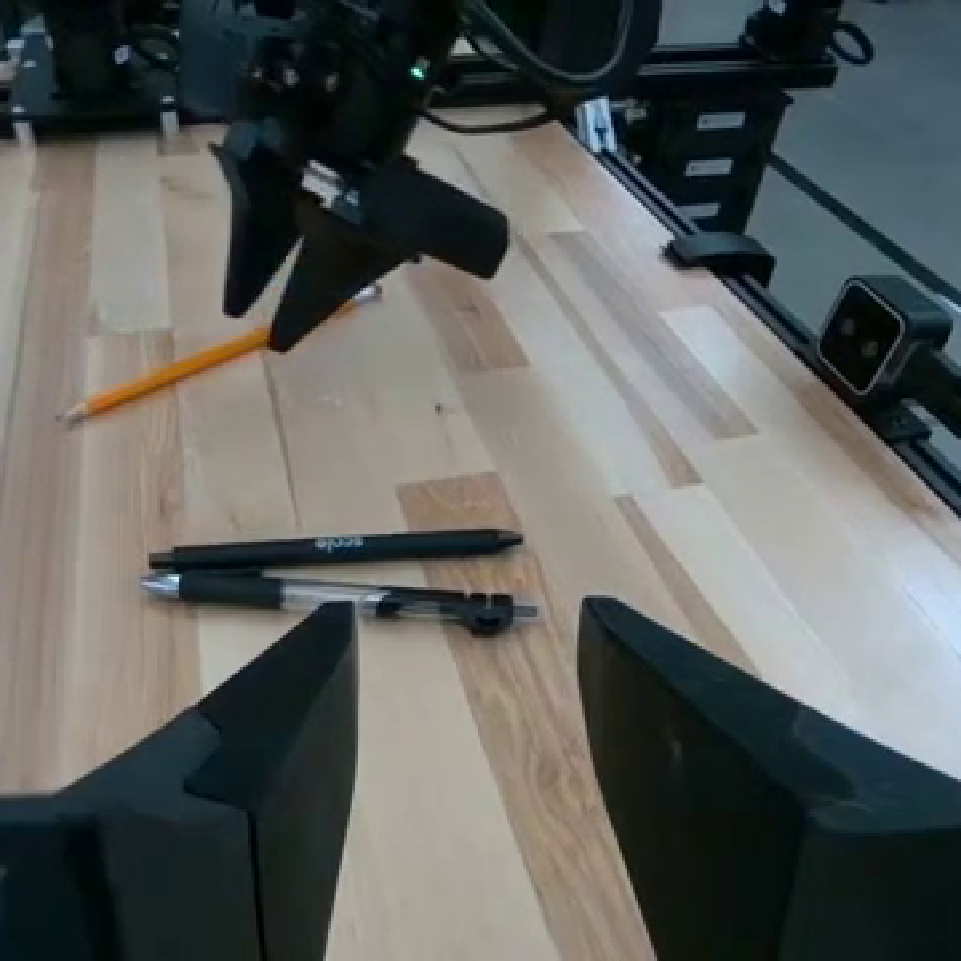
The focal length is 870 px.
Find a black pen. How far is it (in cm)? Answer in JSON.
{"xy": [484, 612], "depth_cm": 31.3}
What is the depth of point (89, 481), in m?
0.371
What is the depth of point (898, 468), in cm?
39.3
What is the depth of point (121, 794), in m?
0.060
